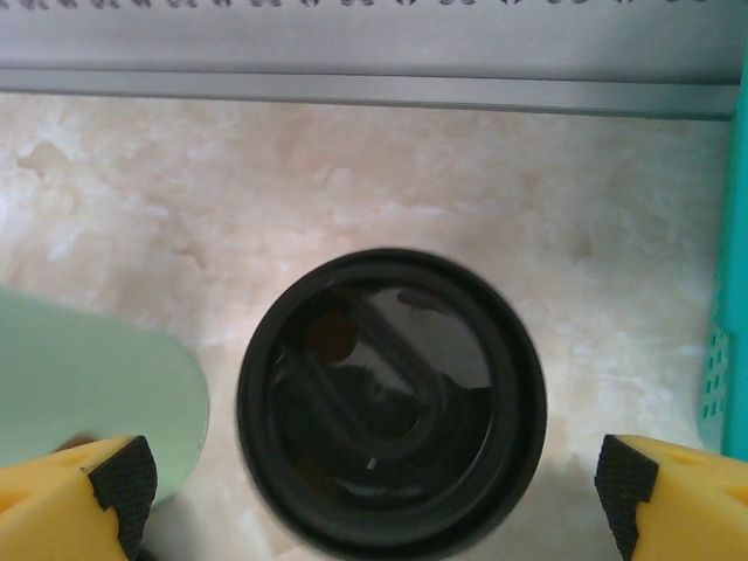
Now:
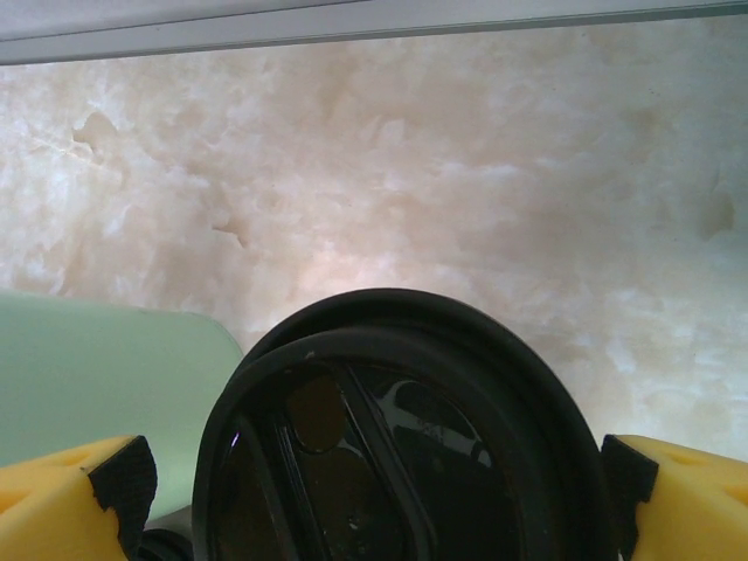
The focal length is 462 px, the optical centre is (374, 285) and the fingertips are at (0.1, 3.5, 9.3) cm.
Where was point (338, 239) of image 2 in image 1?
[292, 262]
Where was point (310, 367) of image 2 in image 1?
[328, 297]
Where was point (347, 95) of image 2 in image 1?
[302, 146]
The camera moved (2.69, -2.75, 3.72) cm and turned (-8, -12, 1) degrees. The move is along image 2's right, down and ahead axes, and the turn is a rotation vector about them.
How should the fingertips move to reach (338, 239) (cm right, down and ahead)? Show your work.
Match in image 1: (292, 262)
Lens distortion: small
Without the rotation = (292, 262) rotated by (8, 12, -1) degrees = (388, 198)
Shift in x = 388 - 338 = 50 px
Pixels from centre = 388 - 374 = 14 px
Depth = (focal length * move right - pixels from centre * move ahead) / shift = (462 * 2.69 - 14 * 3.72) / 50 = (1242.78 - 52.08) / 50 = 1190.7 / 50 = 23.8 cm
Right of the camera = (x - centre x) * depth / focal length = (338 - 374) * 23.8 / 462 = -1.9 cm
Down from the camera = (y - centre y) * depth / focal length = (239 - 285) * 23.8 / 462 = -2.4 cm
Offset = (right, down, depth) - fingertips = (-1.9, -2.4, 23.8) - (0.1, 3.5, 9.3) = (-2.0, -5.9, 14.5) cm
Between the fingers? no
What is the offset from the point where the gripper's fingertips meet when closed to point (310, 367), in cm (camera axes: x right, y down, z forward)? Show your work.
Match in image 1: (328, 297)
Lens distortion: small
Without the rotation = (328, 297) rotated by (8, 12, -1) degrees = (425, 232)
Shift in y = 232 - 367 = -135 px
Pixels from centre = 232 - 285 = -53 px
Depth = (focal length * move down - pixels from centre * move ahead) / shift = (462 * (-2.75) - (-53) * 3.72) / (-135) = (-1270.5 - (-197.16)) / (-135) = -1073.34 / (-135) = 8.0 cm
Right of the camera = (x - centre x) * depth / focal length = (310 - 374) * 8.0 / 462 = -1.1 cm
Down from the camera = (y - centre y) * depth / focal length = (367 - 285) * 8.0 / 462 = 1.4 cm
Offset = (right, down, depth) - fingertips = (-1.1, 1.4, 8.0) - (0.1, 3.5, 9.3) = (-1.2, -2.1, -1.3) cm
Between the fingers? no
